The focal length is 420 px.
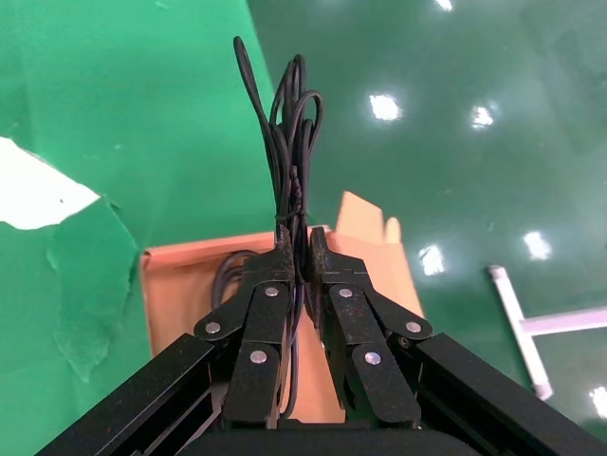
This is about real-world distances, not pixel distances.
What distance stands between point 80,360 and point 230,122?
0.904 feet

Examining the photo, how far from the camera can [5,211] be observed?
315mm

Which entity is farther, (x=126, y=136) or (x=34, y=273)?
(x=126, y=136)

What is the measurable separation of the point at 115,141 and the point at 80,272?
0.129 meters

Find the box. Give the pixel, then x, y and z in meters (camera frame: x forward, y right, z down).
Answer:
(180,285), at (0.358, -0.109, 0.051)

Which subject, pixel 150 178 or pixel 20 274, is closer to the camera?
pixel 20 274

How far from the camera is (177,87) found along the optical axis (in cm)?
43.1

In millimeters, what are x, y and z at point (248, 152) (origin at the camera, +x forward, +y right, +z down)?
(443, -60, -81)

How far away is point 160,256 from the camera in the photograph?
1.043 feet

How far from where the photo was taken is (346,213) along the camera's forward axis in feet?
1.624

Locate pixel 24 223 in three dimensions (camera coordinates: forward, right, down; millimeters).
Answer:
(318, -227, -4)

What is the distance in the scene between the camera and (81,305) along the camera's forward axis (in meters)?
0.318

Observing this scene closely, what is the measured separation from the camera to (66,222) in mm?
334

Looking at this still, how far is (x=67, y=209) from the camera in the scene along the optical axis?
0.338 m

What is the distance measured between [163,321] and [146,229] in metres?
0.084

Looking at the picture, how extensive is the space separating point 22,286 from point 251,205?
21.5 centimetres

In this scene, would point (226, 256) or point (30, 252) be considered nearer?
point (30, 252)

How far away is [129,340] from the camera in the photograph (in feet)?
1.074
